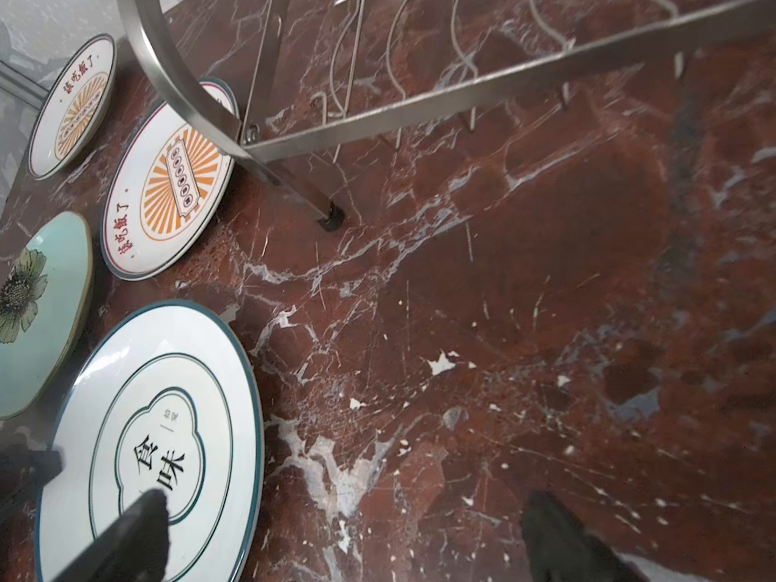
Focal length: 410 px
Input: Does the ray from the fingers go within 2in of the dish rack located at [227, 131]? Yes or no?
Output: no
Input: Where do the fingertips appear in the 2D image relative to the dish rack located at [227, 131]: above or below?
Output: below
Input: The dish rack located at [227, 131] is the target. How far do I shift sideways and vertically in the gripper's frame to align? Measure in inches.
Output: left: 2.2in and up: 2.3in
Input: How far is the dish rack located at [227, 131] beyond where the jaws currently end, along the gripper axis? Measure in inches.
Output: around 5.3in
